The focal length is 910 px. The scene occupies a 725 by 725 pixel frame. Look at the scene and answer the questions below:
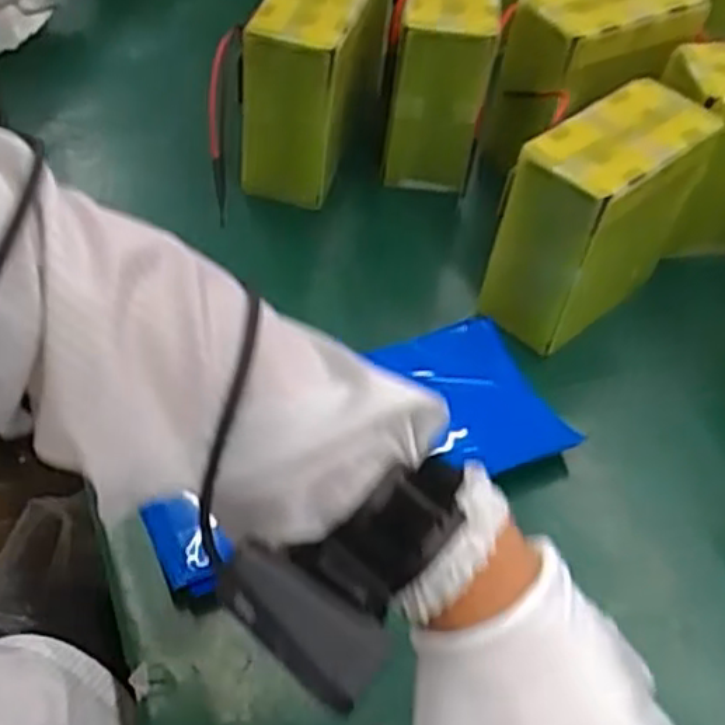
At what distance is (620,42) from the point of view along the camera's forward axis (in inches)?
30.56

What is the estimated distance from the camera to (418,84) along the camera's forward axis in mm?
786

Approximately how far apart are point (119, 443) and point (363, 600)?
0.108 m

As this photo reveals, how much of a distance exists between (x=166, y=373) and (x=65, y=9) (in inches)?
29.51

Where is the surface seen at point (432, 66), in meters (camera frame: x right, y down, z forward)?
(0.052, -0.229, 0.770)

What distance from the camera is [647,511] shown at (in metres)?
0.642

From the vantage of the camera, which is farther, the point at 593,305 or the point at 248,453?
the point at 593,305

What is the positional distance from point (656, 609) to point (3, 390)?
43.9 cm

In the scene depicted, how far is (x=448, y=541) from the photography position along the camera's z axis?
328 millimetres

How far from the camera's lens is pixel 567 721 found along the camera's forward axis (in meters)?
0.324

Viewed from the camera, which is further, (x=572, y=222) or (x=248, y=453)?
(x=572, y=222)

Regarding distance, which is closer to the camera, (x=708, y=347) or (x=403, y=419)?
(x=403, y=419)

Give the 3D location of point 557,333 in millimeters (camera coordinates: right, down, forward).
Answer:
(143, -19, 708)

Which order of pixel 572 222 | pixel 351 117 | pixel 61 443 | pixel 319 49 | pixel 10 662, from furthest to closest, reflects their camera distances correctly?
pixel 351 117 > pixel 319 49 > pixel 572 222 > pixel 10 662 > pixel 61 443

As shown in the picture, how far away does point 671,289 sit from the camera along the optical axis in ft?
2.572

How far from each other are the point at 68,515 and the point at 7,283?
0.648 metres

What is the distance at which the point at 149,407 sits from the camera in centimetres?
32.1

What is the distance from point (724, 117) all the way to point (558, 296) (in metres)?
0.175

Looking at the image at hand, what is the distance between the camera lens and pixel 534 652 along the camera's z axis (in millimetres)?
325

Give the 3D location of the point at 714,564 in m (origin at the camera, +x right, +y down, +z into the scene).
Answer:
(0.233, 0.137, 0.622)

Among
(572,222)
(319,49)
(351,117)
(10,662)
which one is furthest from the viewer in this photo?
(351,117)

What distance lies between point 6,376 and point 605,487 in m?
0.456

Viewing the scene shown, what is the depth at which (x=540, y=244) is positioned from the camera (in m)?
0.661
